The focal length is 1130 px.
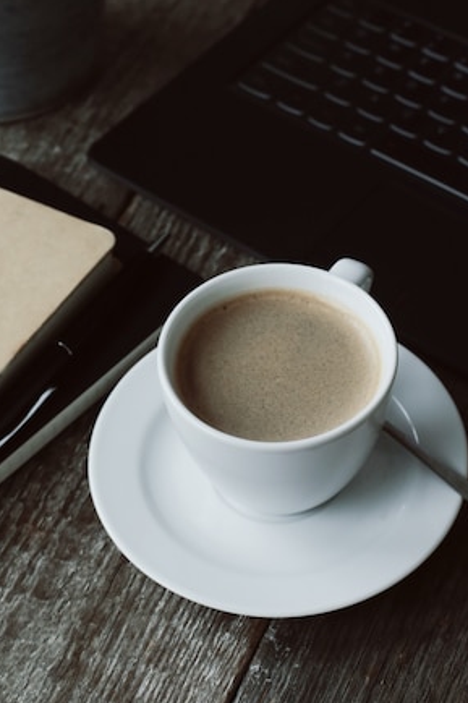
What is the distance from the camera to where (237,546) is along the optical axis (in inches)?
21.4

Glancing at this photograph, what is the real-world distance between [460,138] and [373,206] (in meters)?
0.08

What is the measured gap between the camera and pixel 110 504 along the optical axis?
55 centimetres

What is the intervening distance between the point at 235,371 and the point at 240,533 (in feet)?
0.26

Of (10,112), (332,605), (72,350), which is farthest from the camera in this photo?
(10,112)

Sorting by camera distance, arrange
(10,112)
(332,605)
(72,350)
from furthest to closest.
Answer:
(10,112) → (72,350) → (332,605)

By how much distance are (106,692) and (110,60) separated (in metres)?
0.48

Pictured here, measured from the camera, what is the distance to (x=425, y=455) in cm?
56

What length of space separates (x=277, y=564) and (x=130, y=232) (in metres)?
0.24

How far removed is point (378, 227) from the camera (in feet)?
2.26

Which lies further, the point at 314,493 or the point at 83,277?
the point at 83,277

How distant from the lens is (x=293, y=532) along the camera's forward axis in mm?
551

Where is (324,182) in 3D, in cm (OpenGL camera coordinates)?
(6, 11, -71)

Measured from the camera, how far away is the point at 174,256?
27.6 inches

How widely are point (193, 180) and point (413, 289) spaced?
163 mm

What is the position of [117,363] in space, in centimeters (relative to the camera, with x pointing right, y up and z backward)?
(-6, -1, -62)

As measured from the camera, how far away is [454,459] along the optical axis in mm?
565

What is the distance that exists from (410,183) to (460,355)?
0.14 meters

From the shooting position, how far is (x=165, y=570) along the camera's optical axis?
53cm

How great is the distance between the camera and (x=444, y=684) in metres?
0.54

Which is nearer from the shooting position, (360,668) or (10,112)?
(360,668)

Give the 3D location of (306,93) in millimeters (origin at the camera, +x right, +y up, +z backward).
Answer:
(49, 174, -758)

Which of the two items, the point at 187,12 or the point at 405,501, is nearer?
the point at 405,501
